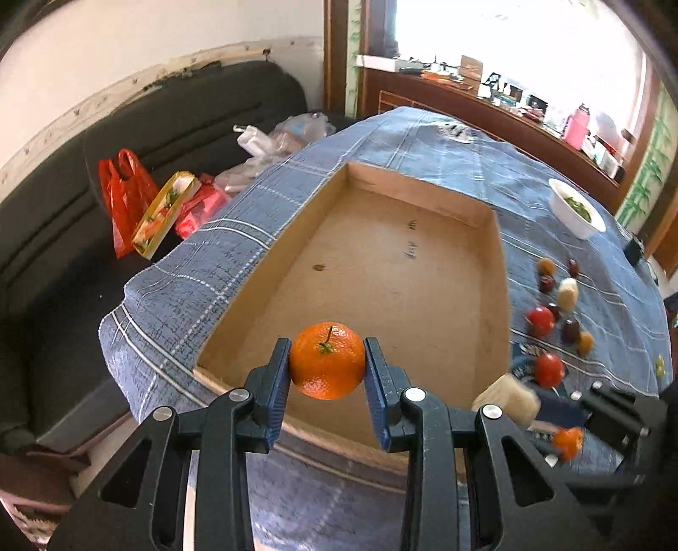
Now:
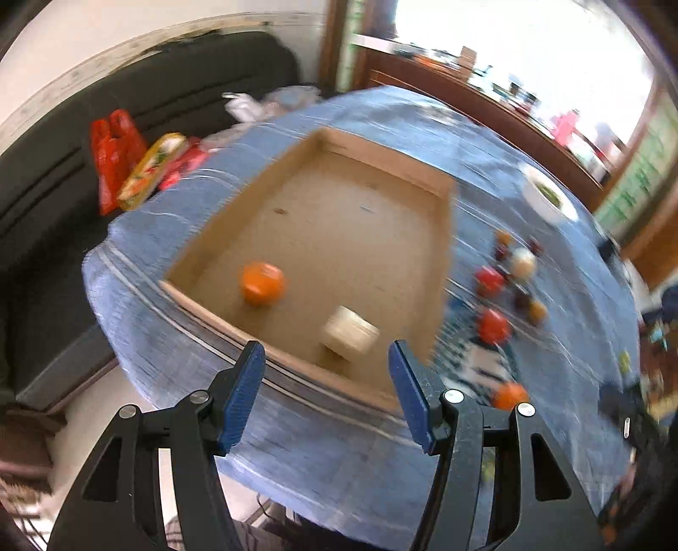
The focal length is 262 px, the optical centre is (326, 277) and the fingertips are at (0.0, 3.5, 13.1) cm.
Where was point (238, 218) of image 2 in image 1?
[269, 279]
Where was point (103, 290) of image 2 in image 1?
[124, 366]
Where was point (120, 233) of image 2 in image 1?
[136, 300]
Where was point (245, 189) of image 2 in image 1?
[272, 244]
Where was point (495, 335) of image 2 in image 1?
[552, 378]
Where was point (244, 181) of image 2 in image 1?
[270, 233]
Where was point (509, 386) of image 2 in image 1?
[565, 431]
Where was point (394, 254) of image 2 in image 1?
[443, 304]
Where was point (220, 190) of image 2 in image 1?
[244, 246]
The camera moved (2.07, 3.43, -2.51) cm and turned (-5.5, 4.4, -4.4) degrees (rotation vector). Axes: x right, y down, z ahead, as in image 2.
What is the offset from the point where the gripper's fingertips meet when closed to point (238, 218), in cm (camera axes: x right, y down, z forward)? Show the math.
In image 1: (269, 279)
Lens distortion: too large to triangulate
Depth ≈ 24.0 cm
Right of the camera ≈ -8.5 cm
Down from the camera ≈ -5.8 cm
From the fingertips = (right, down, depth) - fingertips = (-8.5, -5.8, 24.0) - (0.0, 3.5, 13.1) = (-8.5, -9.3, 10.9) cm
Between the fingers? no
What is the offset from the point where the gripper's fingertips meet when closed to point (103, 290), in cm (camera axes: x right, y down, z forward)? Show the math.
In image 1: (124, 366)
Lens distortion: too large to triangulate
Depth ≈ 17.8 cm
Right of the camera ≈ -20.7 cm
Down from the camera ≈ 1.2 cm
From the fingertips = (right, down, depth) - fingertips = (-20.7, 1.2, 17.8) - (0.0, 3.5, 13.1) = (-20.7, -2.3, 4.7) cm
Between the fingers? no
